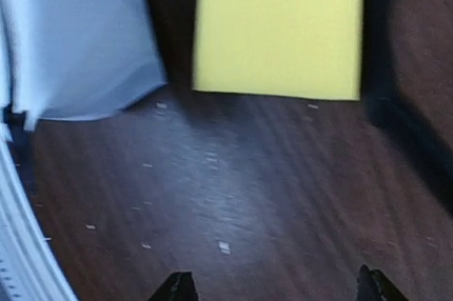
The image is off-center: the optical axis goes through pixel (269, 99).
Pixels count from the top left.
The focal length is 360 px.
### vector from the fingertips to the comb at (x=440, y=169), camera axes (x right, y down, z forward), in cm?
(9.8, -1.3, 9.7)

